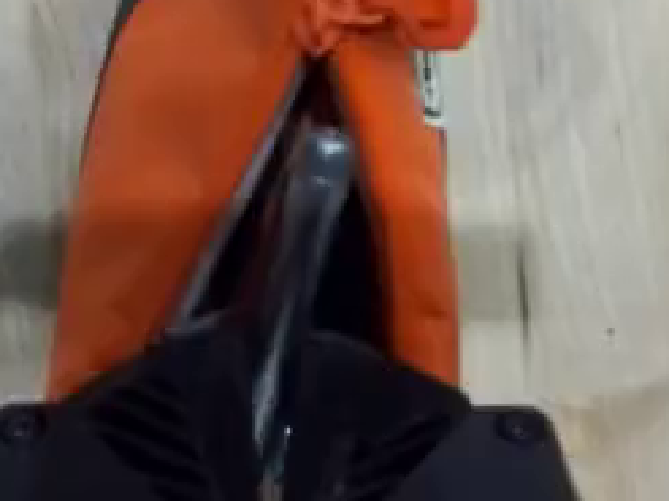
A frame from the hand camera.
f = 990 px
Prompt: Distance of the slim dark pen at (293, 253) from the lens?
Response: 17.8 cm

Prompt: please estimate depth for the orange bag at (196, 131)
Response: 20.8 cm

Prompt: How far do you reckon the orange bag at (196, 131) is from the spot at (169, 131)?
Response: 1.0 cm

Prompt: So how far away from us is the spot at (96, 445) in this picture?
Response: 15.9 cm

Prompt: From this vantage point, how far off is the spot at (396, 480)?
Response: 15.6 cm

